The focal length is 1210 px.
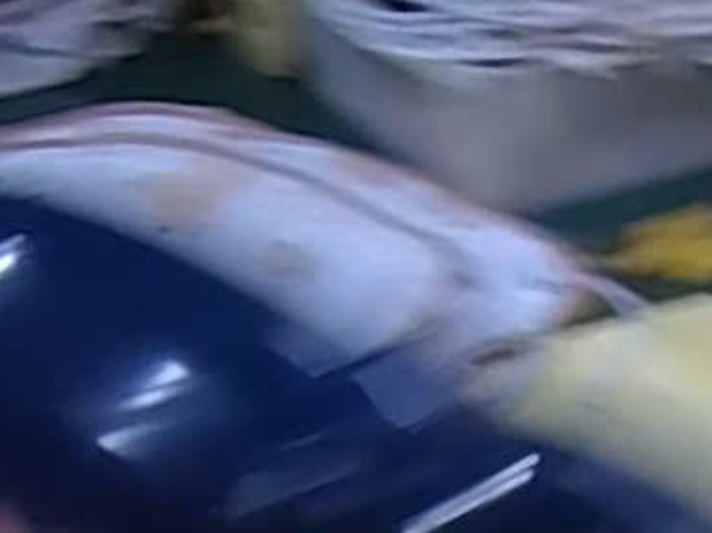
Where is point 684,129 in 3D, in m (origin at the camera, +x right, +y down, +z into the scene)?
(0.233, -0.098, 0.874)

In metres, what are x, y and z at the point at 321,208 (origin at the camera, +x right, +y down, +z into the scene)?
(-0.024, -0.040, 0.821)

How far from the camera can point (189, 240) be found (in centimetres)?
83.2

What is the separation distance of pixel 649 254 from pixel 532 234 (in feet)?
0.254

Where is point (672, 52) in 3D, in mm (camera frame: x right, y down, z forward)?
(212, -143, 821)

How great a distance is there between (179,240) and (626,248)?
0.302 metres

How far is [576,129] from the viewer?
851mm

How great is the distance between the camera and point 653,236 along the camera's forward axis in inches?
32.32

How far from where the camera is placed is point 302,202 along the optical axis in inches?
32.31

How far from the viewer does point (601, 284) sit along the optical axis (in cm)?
78.7

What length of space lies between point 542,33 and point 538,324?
0.624 ft

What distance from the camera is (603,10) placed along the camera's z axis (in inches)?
32.36

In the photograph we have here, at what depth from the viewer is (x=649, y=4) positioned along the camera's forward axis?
826 mm

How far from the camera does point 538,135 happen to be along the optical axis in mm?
846

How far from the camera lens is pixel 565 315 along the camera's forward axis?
2.580 ft
